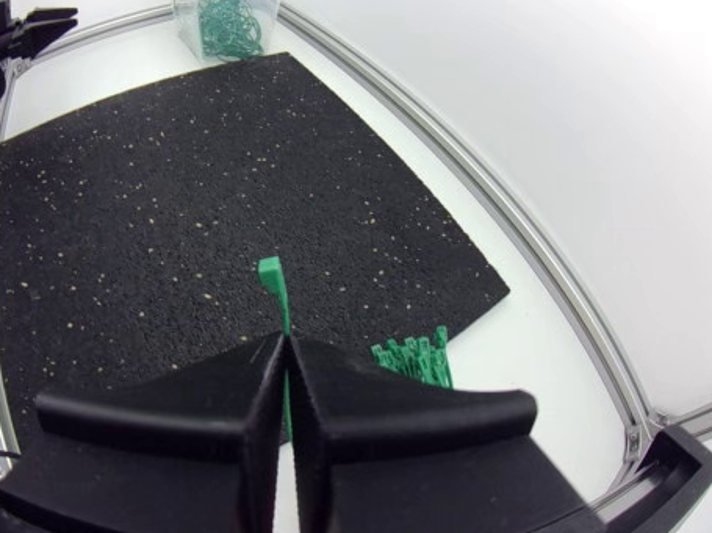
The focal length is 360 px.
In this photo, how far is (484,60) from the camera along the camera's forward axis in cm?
44.7

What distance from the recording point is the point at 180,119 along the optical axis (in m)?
0.455

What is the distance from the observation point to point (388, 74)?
0.604 m

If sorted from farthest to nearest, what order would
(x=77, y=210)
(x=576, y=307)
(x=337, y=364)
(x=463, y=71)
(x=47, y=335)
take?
1. (x=463, y=71)
2. (x=576, y=307)
3. (x=77, y=210)
4. (x=47, y=335)
5. (x=337, y=364)

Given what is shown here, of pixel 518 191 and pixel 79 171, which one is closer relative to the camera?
pixel 79 171

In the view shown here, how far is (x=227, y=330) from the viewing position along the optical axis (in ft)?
1.075

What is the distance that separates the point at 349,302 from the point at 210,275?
0.150 m

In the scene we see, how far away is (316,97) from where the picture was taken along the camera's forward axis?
54.8cm

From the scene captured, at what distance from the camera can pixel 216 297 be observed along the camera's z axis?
1.119 ft

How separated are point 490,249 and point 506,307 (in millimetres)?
88

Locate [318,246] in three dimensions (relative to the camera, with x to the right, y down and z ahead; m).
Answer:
(-0.042, -0.023, 0.402)

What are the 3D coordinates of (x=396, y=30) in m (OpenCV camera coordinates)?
(0.093, -0.424, 0.545)

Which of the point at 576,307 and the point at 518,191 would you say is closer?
the point at 576,307

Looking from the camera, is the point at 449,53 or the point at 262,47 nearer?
the point at 449,53

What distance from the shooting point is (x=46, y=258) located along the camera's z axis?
0.300 metres

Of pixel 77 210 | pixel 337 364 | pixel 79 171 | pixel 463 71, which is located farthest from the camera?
pixel 463 71

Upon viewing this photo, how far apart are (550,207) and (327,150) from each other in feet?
1.125

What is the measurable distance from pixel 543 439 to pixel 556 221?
305 millimetres

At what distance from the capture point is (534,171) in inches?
18.61

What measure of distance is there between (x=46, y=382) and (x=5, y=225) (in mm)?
240

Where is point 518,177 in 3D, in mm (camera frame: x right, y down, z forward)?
(258, -131, 501)

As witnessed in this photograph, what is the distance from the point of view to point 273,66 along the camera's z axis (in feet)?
1.893

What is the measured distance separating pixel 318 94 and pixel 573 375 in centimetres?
59.5
